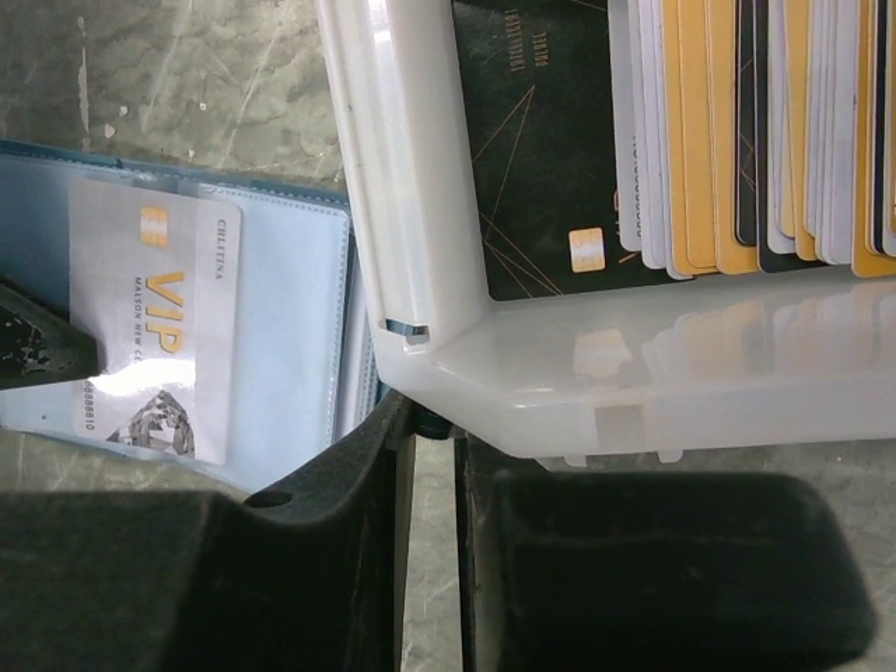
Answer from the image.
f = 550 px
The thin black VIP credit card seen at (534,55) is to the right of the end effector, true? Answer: Yes
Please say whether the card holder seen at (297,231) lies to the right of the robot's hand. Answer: No
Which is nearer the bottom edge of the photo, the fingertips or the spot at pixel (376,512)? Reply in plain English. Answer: The spot at pixel (376,512) is closer to the bottom edge than the fingertips.
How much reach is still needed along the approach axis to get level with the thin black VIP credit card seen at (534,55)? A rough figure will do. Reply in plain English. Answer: Still 0.06 meters.
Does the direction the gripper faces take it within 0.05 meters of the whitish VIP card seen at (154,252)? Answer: No
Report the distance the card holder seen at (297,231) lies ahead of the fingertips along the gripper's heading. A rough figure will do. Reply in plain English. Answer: 0.03 meters.
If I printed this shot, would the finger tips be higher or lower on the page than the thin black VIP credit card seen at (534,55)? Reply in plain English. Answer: In the shot, the finger tips appear lower than the thin black VIP credit card seen at (534,55).
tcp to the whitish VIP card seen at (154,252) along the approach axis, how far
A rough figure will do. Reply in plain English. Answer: I'd say 0.04 meters.
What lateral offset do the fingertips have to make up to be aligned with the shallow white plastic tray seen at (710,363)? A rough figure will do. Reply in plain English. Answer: Around 0.04 meters to the right.
